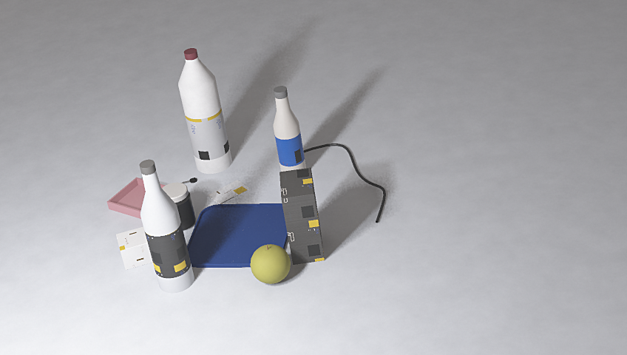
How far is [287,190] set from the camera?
2278 millimetres

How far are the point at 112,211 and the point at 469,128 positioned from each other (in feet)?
2.885

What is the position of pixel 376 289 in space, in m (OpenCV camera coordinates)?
(0.128, 0.227, 2.252)

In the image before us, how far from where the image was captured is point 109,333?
224.5 centimetres

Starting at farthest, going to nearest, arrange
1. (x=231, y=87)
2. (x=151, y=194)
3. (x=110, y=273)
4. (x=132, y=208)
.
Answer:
(x=231, y=87)
(x=132, y=208)
(x=110, y=273)
(x=151, y=194)

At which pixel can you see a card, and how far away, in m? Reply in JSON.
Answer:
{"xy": [228, 191], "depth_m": 2.611}

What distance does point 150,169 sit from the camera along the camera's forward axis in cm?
218.3

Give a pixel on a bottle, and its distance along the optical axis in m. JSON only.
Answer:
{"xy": [204, 115], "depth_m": 2.596}

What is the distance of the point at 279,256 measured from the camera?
2.272m

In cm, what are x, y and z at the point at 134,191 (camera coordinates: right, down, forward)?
(-42.7, 3.4, 265.8)

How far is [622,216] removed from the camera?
2.347 m

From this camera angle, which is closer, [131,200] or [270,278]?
[270,278]

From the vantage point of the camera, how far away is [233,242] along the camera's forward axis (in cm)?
244.0

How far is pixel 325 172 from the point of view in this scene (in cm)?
262.7

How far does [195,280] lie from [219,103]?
18.64 inches

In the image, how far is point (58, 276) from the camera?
95.44 inches

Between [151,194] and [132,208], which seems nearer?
[151,194]

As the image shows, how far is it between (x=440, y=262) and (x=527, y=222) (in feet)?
0.733

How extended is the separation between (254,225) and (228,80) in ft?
2.293
